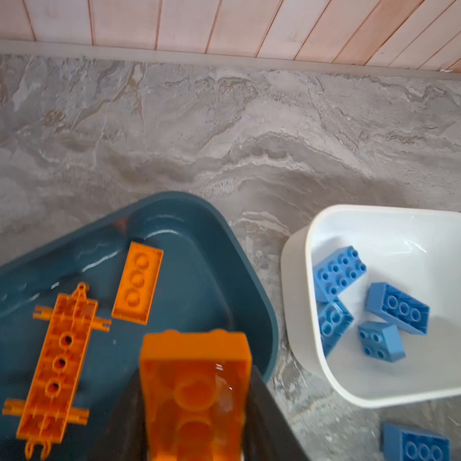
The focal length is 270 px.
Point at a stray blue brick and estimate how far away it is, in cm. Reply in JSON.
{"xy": [398, 308], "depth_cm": 29.8}
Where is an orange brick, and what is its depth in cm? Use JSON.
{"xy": [133, 301], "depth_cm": 24.3}
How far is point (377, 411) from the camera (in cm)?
29.3
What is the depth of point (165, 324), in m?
0.26
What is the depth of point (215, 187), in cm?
30.5
